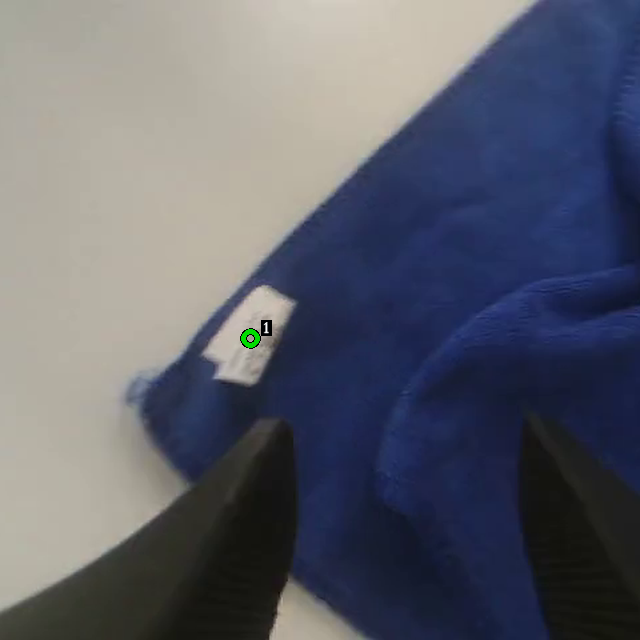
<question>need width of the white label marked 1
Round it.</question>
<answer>2 cm.</answer>
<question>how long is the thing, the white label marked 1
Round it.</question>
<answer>3 cm.</answer>
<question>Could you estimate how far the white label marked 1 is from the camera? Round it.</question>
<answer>20 cm.</answer>
